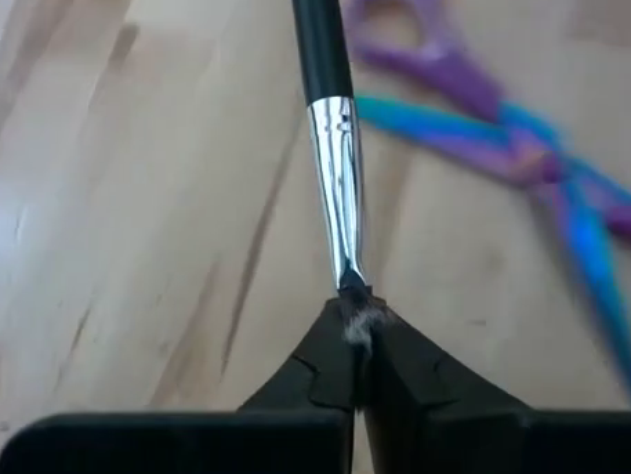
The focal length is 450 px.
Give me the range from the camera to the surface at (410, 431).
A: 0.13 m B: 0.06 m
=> B: 0.06 m
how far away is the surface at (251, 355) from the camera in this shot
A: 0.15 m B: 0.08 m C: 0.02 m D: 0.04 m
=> A: 0.15 m
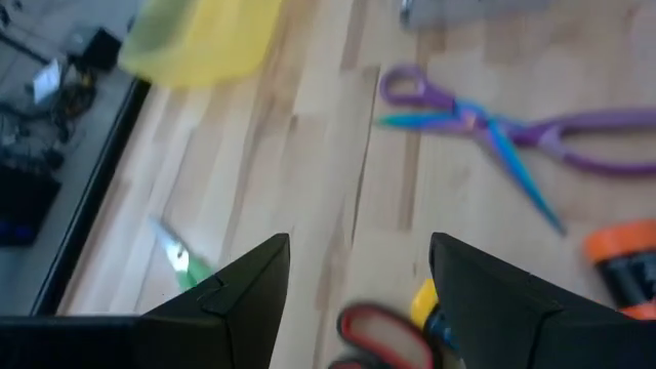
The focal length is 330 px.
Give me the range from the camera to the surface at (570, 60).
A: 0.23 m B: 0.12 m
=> A: 0.23 m
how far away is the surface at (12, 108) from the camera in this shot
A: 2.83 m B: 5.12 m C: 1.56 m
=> A: 2.83 m
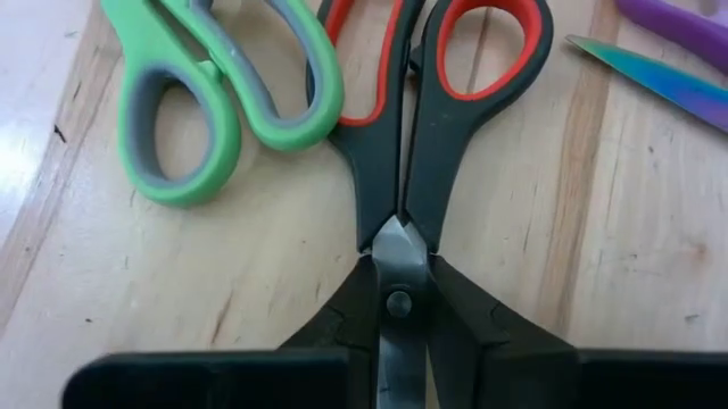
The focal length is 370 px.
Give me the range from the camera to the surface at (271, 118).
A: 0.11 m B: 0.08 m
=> A: 0.11 m
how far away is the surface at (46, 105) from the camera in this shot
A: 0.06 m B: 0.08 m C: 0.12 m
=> C: 0.12 m
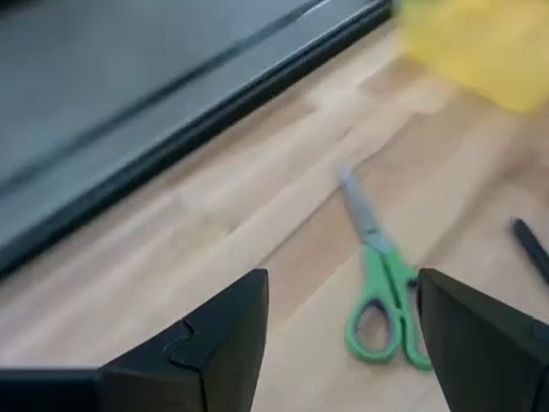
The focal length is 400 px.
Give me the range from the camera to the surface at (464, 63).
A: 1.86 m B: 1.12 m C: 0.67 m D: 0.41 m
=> D: 0.41 m
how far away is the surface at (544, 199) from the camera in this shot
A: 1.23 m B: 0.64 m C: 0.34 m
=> C: 0.34 m
